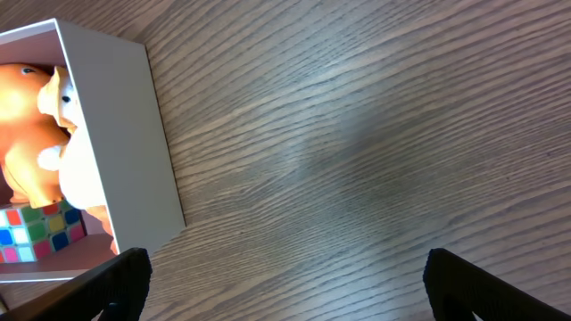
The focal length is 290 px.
### How far is it, along the gripper's heading, from the fingertips to the orange toy near (30, 132), in cm? Format: JSON
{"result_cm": 17.6}

### How far ahead of your fingertips is the colour-sticker puzzle cube near (38, 230), counting only the way the gripper faces, in cm? Format: JSON
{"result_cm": 15.6}

### My fingers vs the orange toy near (30, 132): how far apart, left to right, in cm? Format: JSON Use signs: + is right.
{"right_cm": -23.3}

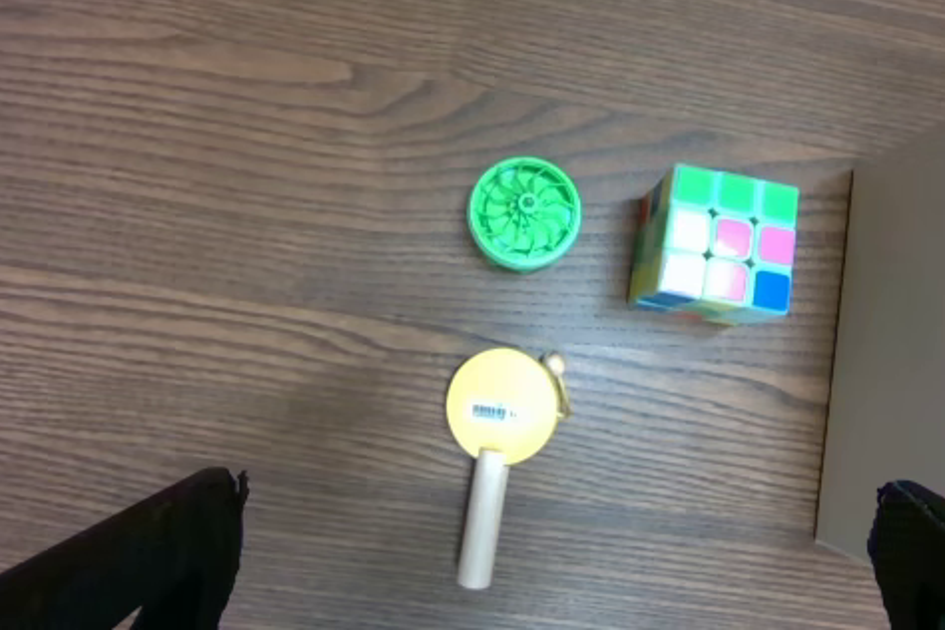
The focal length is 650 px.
### How far is it, along the gripper's heading, from the fingertips to the green round disc near (525, 200), in cm? Format: JSON
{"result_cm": 20.9}

### How far ahead of your fingertips is the colour puzzle cube near (720, 218), counting only the way the gripper faces, in cm? Format: JSON
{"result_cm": 18.2}

### My fingers vs the green round disc near (525, 200): how far apart, left to right, in cm? Format: JSON Use signs: + is right.
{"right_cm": -1.6}

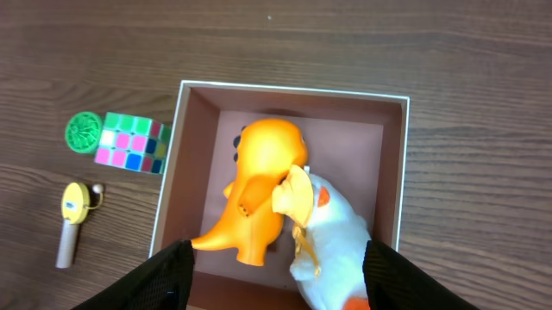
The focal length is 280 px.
### How far is it, along the gripper's heading, from the fingertips to the green round spoked toy near (83, 129), in cm? Format: JSON
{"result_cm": 25.0}

### How far ahead of your fingertips is the orange toy near (246, 231), counting only the way the gripper faces, in cm? Format: JSON
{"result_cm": 12.5}

### My fingers vs the colour-sticker puzzle cube near (134, 139): how far apart, left to right, in cm? Format: JSON Positive means right.
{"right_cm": -14.5}

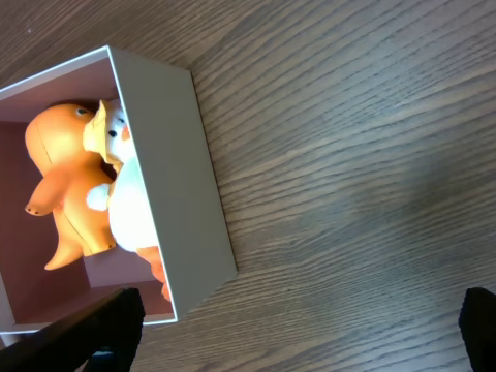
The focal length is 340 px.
### How far is it, along the gripper's heading, from the fingertips to the orange toy near (68, 165), in cm? Format: JSON
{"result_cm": 19.6}

### How far ahead of your fingertips is the box near (36, 295), counting only the way the gripper faces, in cm? Format: JSON
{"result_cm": 16.2}

### My fingers vs the box near (36, 295): how far apart, left to right, in cm? Format: JSON Positive means right.
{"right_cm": -24.1}

